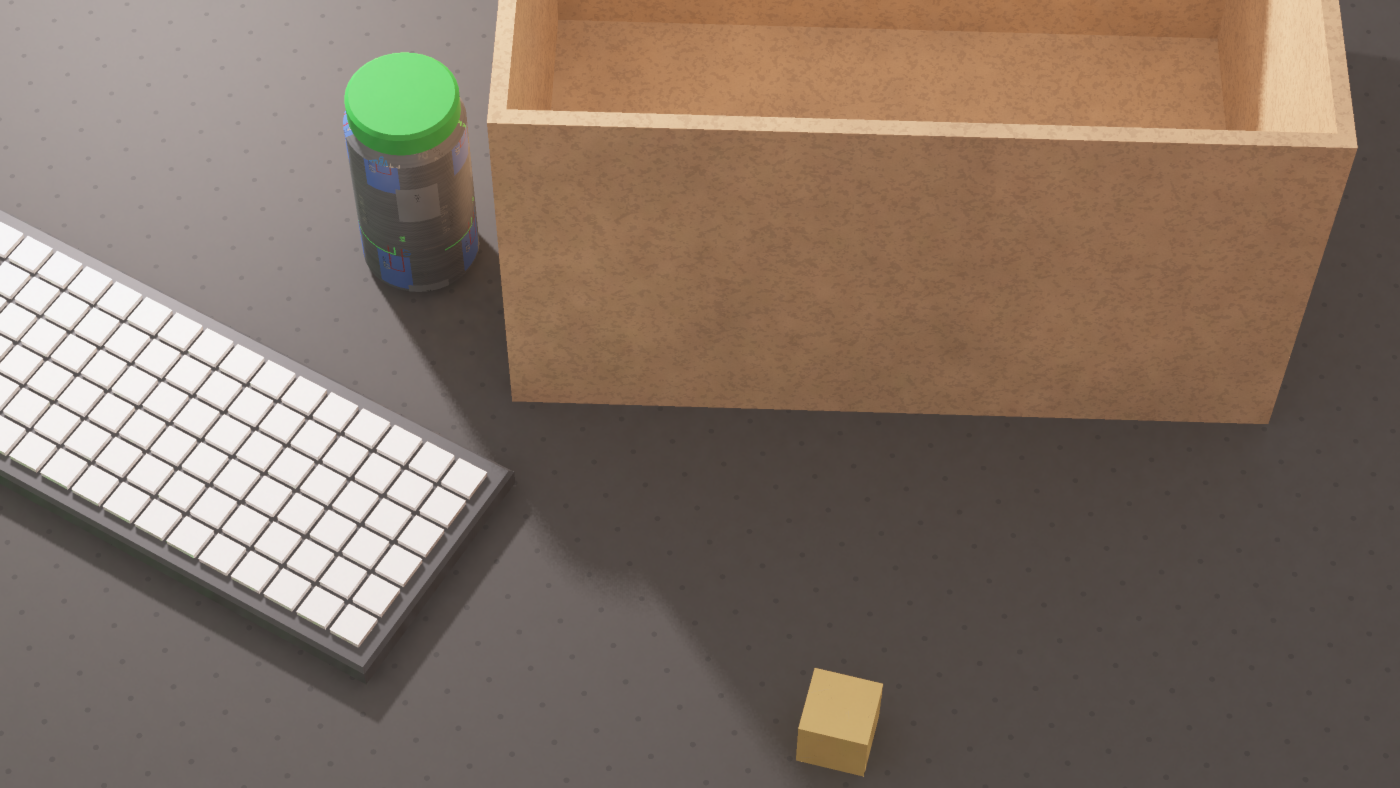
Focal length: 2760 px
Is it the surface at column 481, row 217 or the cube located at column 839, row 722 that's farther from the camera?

surface at column 481, row 217

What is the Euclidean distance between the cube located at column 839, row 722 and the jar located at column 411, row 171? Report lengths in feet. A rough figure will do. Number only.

1

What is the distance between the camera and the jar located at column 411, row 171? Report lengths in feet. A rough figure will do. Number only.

4

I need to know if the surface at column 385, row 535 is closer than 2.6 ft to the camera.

No

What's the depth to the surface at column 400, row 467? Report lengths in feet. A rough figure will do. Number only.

4

